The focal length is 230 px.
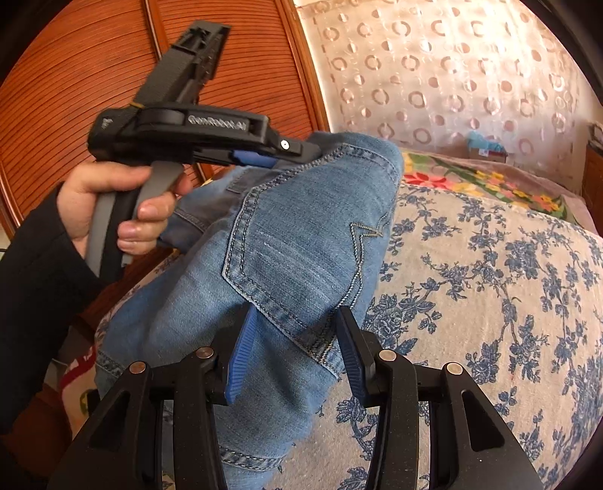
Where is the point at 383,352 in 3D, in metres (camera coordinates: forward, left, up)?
(0.075, -0.032, -0.038)

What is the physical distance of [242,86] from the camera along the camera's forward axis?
0.76 m

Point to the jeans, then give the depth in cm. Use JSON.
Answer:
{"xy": [301, 245], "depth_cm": 12.6}

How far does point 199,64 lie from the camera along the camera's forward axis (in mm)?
113

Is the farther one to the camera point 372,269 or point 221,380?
point 372,269

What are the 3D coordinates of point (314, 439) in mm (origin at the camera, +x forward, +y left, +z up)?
(105, -12, -115)

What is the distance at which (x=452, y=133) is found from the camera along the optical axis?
52.71 inches

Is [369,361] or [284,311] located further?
[284,311]

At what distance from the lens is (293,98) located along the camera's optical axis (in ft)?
3.20

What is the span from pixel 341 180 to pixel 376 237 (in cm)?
4.4

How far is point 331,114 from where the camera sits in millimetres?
1947

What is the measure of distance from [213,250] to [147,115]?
0.300ft

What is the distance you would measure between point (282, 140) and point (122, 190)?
0.396ft

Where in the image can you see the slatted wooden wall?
(75,75)

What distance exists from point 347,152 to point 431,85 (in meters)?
1.85

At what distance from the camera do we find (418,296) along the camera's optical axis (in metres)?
0.17

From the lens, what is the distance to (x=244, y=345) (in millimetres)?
88

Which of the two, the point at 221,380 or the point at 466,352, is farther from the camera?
the point at 466,352

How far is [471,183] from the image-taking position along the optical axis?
2.492 feet
